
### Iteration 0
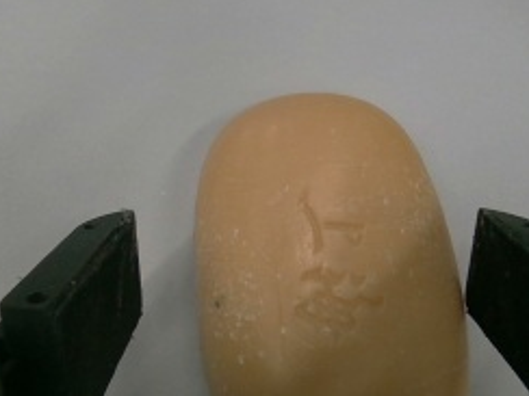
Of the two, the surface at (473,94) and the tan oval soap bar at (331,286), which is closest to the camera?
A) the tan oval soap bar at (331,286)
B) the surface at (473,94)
A)

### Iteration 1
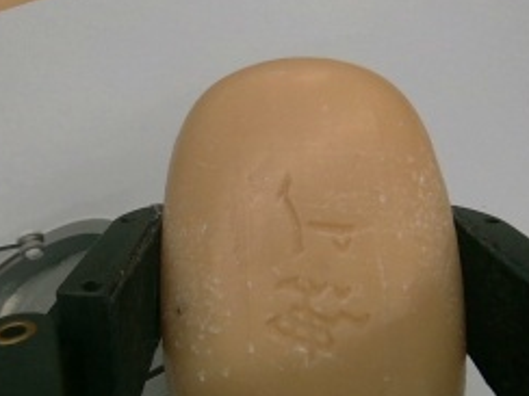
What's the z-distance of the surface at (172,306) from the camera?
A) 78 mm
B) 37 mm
A)
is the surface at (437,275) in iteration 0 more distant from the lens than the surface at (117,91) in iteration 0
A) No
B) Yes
A)
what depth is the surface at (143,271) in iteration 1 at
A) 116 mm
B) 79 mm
B)
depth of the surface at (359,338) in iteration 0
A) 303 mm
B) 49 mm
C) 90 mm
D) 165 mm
C)
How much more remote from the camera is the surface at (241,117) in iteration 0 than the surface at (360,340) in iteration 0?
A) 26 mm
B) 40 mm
A)
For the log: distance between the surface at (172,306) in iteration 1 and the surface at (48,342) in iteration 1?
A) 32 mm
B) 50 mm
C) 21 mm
C)
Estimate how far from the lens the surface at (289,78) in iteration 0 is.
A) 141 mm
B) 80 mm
A)
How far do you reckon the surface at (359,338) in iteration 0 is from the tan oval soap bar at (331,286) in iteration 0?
11 mm
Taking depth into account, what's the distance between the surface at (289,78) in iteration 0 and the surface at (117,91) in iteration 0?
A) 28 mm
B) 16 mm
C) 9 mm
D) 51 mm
D)
